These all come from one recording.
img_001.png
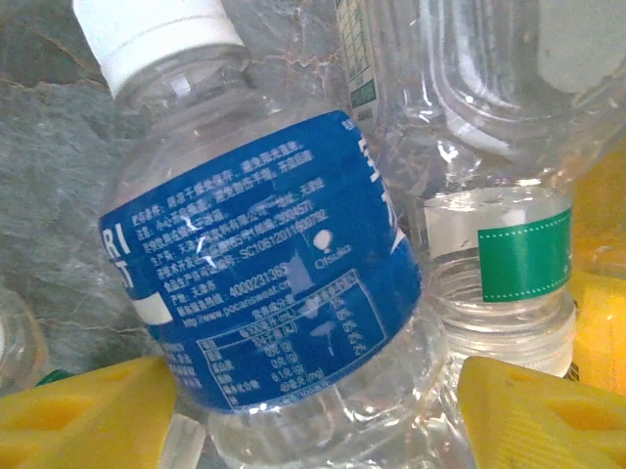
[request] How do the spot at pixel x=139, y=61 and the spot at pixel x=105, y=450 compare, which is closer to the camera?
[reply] The spot at pixel x=105, y=450.
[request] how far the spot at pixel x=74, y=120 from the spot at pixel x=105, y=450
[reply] 9.8 cm.
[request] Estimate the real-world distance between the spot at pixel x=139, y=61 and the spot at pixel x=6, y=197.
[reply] 7.2 cm.
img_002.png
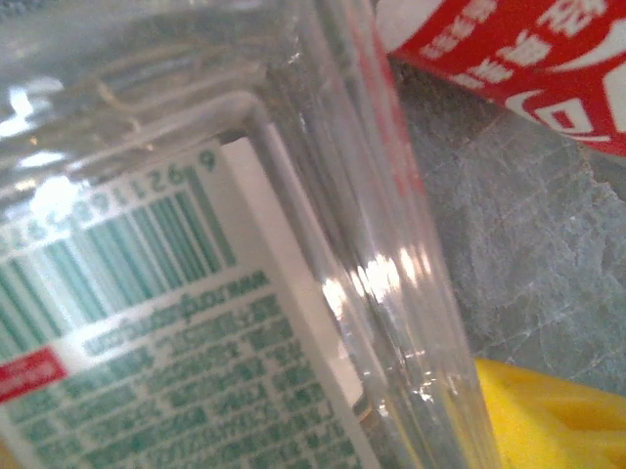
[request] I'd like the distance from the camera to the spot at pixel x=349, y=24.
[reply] 8.2 cm.
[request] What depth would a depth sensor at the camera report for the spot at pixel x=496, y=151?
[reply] 9.3 cm.
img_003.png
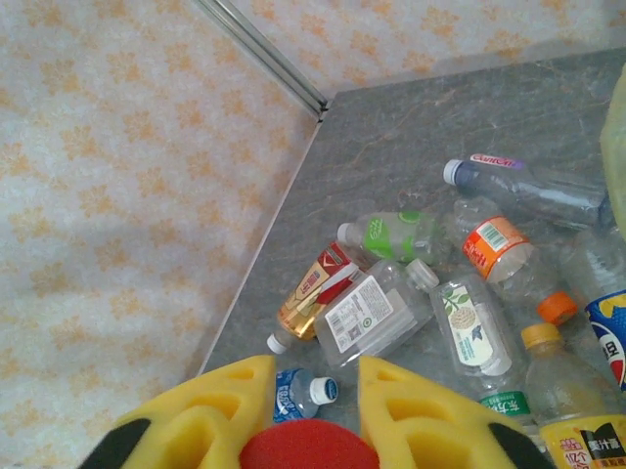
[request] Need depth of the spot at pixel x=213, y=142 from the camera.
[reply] 73.5 cm.
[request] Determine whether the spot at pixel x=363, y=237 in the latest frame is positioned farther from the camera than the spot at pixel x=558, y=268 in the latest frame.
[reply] Yes.
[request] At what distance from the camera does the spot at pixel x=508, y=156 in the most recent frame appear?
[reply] 47.8 cm.
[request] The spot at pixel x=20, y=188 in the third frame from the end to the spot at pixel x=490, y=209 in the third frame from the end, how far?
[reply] 14.1 cm.
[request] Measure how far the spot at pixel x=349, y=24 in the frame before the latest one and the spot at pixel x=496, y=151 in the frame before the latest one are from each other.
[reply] 4.6 cm.
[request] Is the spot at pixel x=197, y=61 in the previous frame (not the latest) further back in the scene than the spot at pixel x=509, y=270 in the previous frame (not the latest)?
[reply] No.
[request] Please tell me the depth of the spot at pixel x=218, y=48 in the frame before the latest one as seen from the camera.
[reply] 8.0 cm.
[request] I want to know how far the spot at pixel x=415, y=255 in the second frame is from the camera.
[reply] 9.6 cm.
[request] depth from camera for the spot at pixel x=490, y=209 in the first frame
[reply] 10.0 cm.
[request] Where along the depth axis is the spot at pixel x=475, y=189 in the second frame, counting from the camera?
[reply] 9.5 cm.
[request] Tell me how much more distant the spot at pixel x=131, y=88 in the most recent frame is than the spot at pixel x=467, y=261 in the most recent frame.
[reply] 17.1 cm.
